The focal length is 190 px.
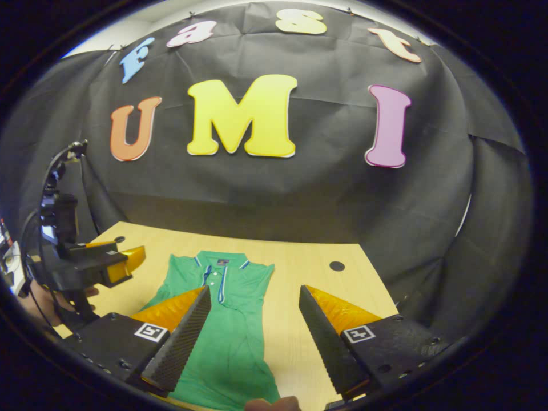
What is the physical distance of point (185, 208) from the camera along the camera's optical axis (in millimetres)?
605

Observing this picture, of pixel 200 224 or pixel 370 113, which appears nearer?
pixel 370 113

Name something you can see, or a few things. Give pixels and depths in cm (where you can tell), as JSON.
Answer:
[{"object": "shirt", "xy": [228, 325], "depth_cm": 30.5}, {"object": "cable", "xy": [54, 170]}]

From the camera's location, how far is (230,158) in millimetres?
533

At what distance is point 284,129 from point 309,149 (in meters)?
0.100

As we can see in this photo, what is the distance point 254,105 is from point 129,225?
2.571 ft

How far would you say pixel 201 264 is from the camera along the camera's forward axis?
497 mm

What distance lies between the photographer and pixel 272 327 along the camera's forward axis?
317mm

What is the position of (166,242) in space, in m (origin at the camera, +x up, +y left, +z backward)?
(-0.158, 0.399, -0.585)

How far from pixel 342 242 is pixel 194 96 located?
814 millimetres

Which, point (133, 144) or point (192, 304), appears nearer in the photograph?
point (192, 304)

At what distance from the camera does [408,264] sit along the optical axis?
55.7 centimetres

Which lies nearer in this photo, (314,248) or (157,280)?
(157,280)

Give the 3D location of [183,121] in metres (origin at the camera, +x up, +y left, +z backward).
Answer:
(0.319, 0.291, -0.493)

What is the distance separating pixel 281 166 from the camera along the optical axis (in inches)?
21.05

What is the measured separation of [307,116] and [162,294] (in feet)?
2.222

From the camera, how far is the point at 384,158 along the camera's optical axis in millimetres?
490

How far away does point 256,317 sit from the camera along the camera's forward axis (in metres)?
0.339
